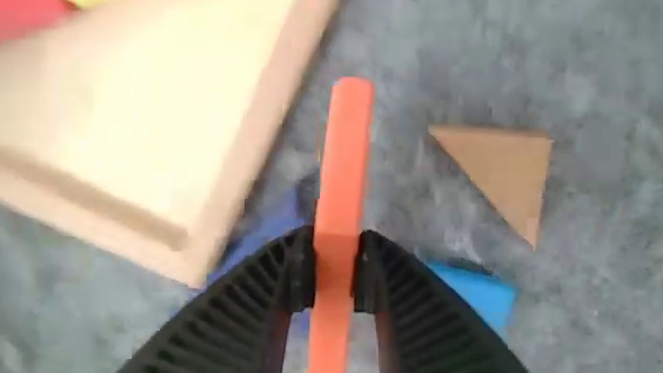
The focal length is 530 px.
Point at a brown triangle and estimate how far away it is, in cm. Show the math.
Location: (504, 161)
Edge pixels: (479, 190), (543, 134)
Span in the image = √((543 − 479)² + (190 − 134)²) = 85 px
True span ≈ 2.4 cm
Depth = focal length × true span / span in the image = 530 × 2.4 / 85 = 15.0 cm
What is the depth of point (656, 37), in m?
0.153
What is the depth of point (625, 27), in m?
0.152
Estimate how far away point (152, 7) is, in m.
0.148
